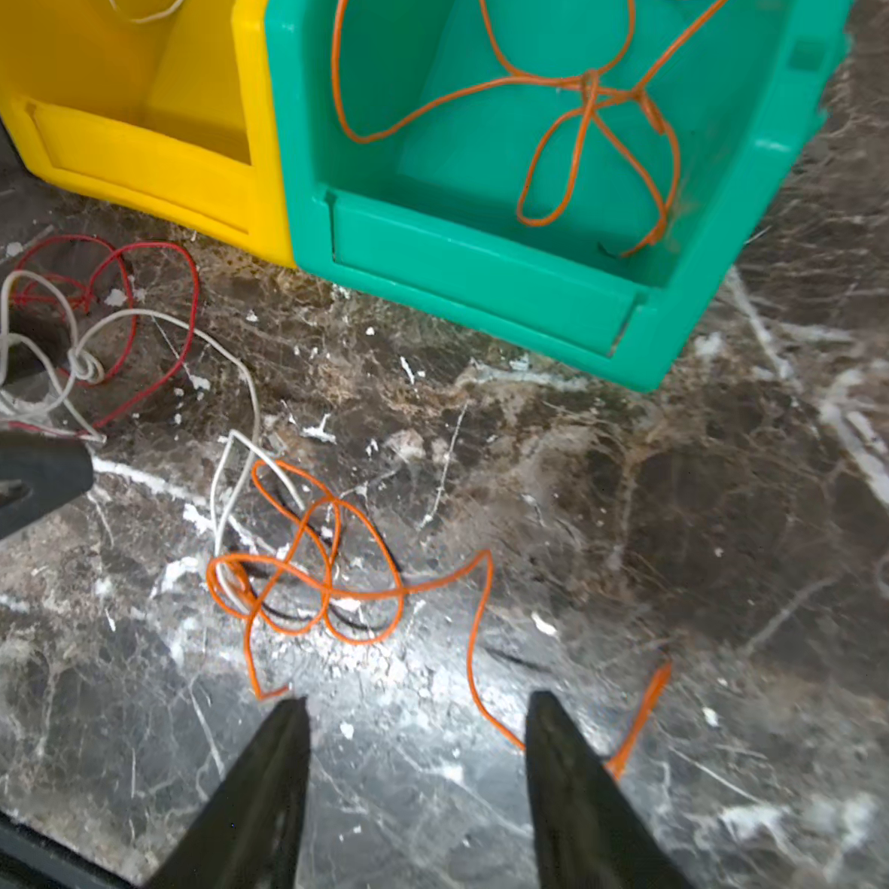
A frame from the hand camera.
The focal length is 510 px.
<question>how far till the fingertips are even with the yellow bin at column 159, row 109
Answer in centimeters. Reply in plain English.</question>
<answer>Approx. 19.1 centimetres.</answer>
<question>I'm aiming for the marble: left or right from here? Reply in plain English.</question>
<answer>Hmm, right.</answer>
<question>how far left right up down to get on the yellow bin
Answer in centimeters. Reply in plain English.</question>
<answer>11.3 centimetres left and 10.7 centimetres up.</answer>
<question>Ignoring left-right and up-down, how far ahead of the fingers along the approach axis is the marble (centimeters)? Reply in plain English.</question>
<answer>Approx. 6.8 centimetres.</answer>
